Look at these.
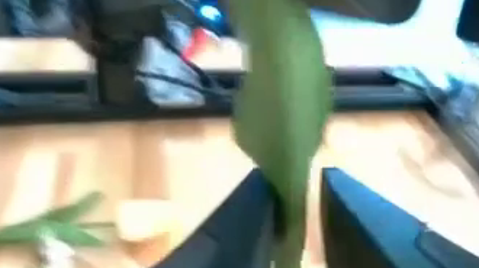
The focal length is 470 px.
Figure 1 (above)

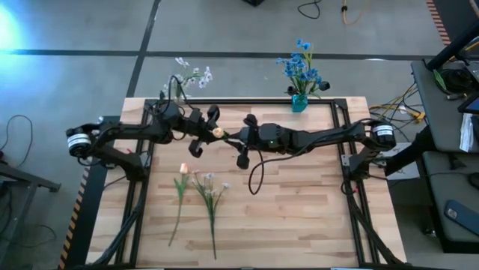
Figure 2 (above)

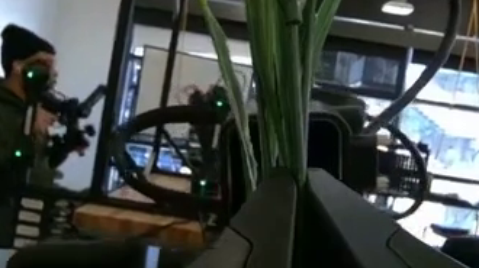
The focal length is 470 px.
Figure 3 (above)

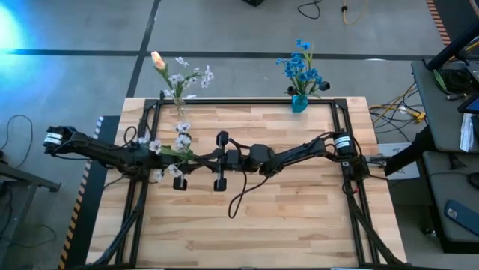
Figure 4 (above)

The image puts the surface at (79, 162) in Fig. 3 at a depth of 174.5 centimetres.
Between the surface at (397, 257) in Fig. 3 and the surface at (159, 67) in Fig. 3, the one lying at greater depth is the surface at (159, 67) in Fig. 3.
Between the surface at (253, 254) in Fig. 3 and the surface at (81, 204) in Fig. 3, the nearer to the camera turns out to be the surface at (253, 254) in Fig. 3.
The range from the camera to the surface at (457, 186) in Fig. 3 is 440.8 centimetres.
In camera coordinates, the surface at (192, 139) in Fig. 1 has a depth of 49.6 centimetres.
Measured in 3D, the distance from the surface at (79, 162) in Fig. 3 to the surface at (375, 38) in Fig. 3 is 352.3 centimetres.
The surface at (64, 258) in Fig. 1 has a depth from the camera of 37.0 centimetres.
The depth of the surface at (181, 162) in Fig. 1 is 46.6 centimetres.
